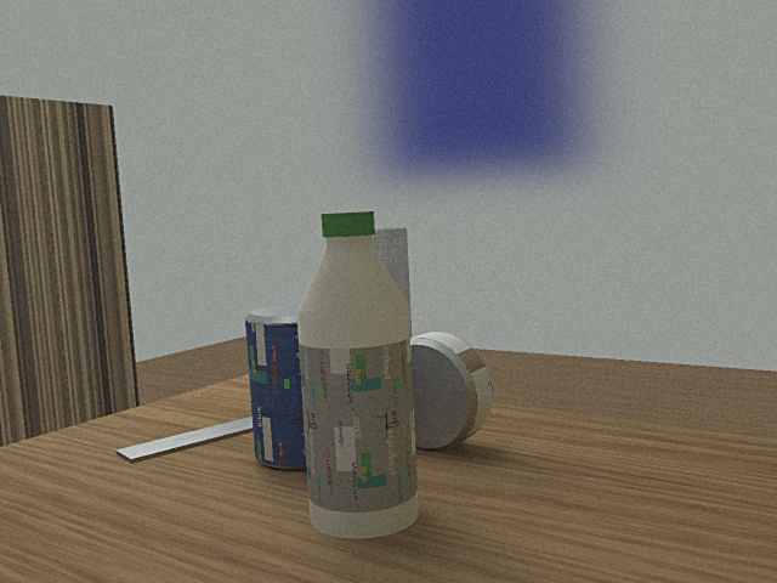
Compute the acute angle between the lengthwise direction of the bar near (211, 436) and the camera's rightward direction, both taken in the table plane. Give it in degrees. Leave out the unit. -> 40
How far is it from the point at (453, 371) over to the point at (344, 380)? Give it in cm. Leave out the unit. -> 14.3
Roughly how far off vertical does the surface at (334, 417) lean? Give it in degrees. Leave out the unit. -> 0
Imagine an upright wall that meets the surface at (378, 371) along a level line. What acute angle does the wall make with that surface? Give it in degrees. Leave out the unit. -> 0
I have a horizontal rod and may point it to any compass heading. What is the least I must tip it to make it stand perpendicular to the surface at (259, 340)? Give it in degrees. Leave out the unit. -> 0
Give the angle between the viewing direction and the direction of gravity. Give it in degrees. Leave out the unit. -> 83
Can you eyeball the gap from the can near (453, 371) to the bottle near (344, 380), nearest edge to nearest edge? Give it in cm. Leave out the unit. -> 7.9
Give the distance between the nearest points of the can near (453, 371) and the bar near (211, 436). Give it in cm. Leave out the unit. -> 11.5
